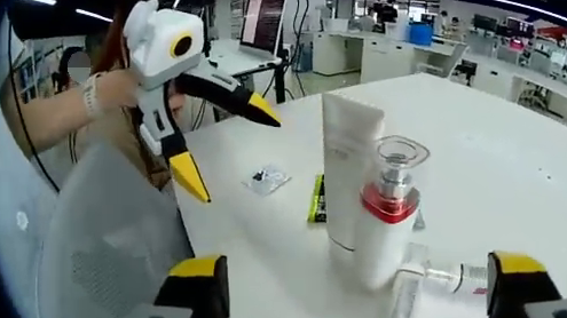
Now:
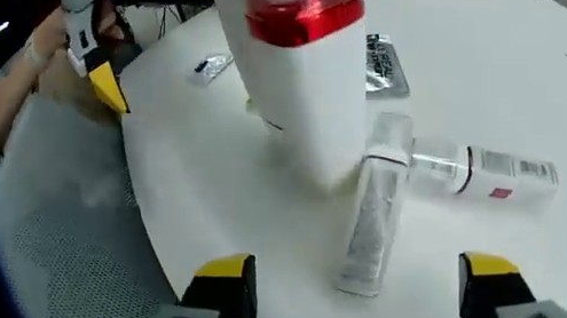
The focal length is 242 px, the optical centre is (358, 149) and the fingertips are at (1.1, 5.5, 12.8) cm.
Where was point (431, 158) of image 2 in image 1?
[437, 271]
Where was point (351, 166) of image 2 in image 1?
[391, 275]
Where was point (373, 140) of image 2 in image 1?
[404, 260]
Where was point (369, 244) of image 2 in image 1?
[403, 317]
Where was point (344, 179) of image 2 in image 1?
[385, 282]
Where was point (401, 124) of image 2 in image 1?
[420, 250]
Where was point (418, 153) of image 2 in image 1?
[430, 268]
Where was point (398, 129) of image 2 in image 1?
[418, 254]
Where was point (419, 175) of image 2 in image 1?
[430, 281]
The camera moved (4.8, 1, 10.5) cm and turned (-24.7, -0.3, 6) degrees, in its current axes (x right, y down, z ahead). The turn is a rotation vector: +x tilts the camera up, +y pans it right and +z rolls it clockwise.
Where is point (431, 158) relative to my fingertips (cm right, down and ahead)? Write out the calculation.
Same point in image 1: (437, 271)
Lens distortion: too large to triangulate
Depth: about 15.6 cm
Right of the camera = (x - centre x) * depth / focal length = (431 - 358) * 15.6 / 242 = 4.7 cm
Down from the camera = (y - centre y) * depth / focal length = (158 - 149) * 15.6 / 242 = 0.6 cm
Offset = (right, down, depth) - fingertips = (4.7, 0.6, 15.6) - (1.1, 5.5, 12.8) = (3.6, -4.9, 2.8) cm
Between the fingers? no
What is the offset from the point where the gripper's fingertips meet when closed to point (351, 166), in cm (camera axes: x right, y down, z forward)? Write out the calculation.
Same point in image 1: (391, 275)
Lens distortion: too large to triangulate
Depth: about 15.0 cm
Right of the camera = (x - centre x) * depth / focal length = (351 - 358) * 15.0 / 242 = -0.4 cm
Down from the camera = (y - centre y) * depth / focal length = (166 - 149) * 15.0 / 242 = 1.1 cm
Offset = (right, down, depth) - fingertips = (-0.4, 1.1, 15.0) - (1.1, 5.5, 12.8) = (-1.5, -4.4, 2.2) cm
Between the fingers? no
